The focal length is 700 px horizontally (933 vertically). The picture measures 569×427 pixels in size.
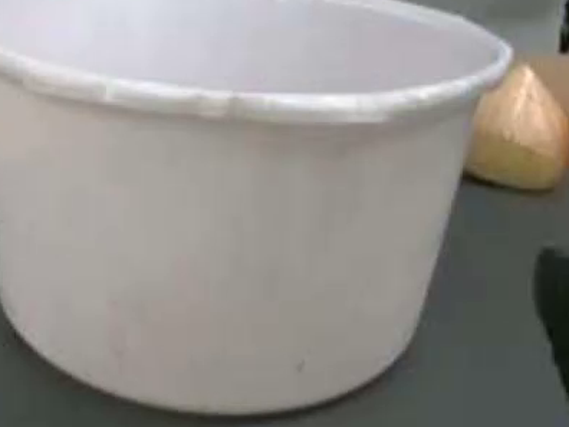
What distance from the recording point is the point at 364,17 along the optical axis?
37.6 cm

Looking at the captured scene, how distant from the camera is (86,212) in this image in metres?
0.225

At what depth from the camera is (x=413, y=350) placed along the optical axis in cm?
31.3

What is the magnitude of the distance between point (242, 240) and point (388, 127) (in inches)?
2.12

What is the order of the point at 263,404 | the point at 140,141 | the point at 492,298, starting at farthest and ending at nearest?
the point at 492,298 → the point at 263,404 → the point at 140,141

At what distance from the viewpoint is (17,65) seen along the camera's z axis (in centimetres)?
20.7

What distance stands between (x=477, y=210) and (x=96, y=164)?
0.987ft

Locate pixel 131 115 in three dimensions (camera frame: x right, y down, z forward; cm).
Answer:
(-4.6, -2.2, 20.8)

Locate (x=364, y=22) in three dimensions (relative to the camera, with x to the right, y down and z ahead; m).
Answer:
(0.040, -0.074, 0.376)

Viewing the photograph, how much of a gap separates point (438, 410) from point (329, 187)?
0.092 metres

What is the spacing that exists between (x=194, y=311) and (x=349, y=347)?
6.1 centimetres

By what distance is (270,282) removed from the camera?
240mm

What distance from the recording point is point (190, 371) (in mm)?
248

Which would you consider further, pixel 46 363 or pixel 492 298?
pixel 492 298

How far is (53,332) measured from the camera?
0.253 metres

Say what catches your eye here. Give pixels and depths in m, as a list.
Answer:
- bowl [210, 181]: 0.220 m
- ball [519, 143]: 0.469 m

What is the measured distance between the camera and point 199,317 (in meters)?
0.241

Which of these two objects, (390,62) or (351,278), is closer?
(351,278)
